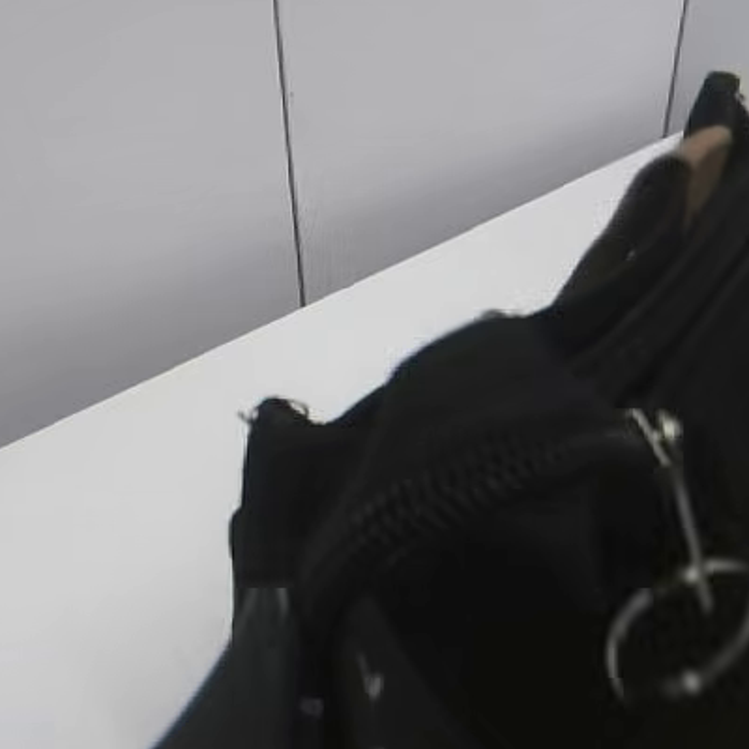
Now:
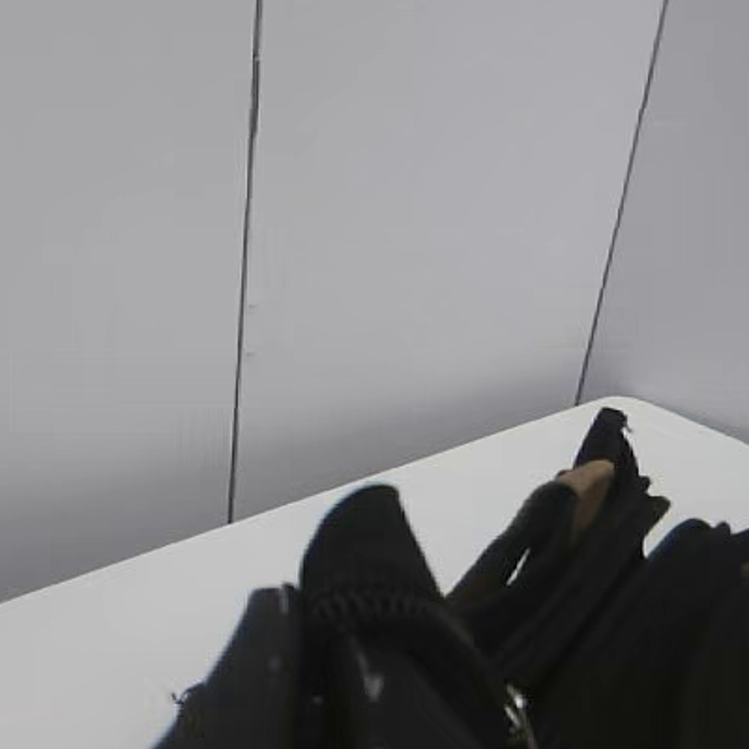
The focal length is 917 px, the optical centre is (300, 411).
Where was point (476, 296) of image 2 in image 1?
[542, 28]
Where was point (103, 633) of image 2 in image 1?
[187, 426]
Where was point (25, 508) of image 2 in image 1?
[90, 319]
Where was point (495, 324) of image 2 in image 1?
[566, 60]
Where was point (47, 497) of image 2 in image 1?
[111, 305]
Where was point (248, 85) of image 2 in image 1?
out of view
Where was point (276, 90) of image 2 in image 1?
out of view
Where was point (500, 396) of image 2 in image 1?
[578, 143]
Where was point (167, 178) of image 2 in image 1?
out of view
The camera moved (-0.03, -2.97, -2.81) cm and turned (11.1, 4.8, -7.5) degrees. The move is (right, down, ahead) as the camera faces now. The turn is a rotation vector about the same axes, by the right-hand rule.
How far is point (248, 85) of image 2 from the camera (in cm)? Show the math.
Same point in image 1: out of view, so can't triangulate
Estimated depth: about 59.2 cm
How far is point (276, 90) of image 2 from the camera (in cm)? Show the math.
Same point in image 1: out of view, so can't triangulate
Estimated depth: about 60.7 cm
